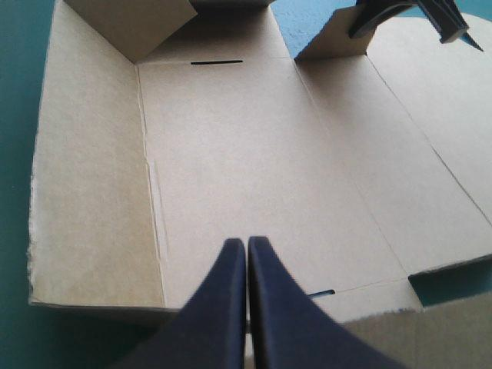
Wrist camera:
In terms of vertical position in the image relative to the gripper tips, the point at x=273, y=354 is further down.
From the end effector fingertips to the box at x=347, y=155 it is 0.274 metres.
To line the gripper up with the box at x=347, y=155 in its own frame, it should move 0.103 metres right and 0.051 metres down.
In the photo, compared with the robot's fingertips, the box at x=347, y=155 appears higher.
